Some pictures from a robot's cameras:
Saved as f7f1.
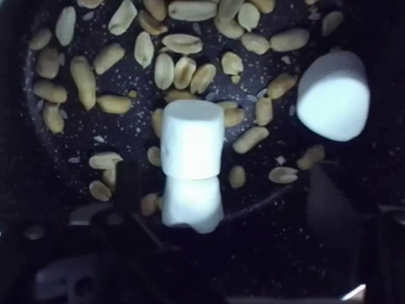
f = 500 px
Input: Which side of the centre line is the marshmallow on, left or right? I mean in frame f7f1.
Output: Right
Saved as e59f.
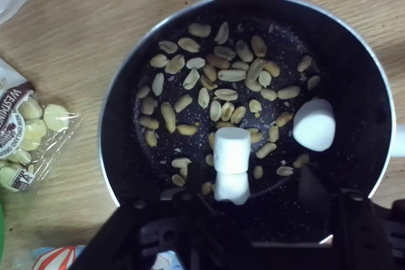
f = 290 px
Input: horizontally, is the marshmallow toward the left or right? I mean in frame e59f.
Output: Right
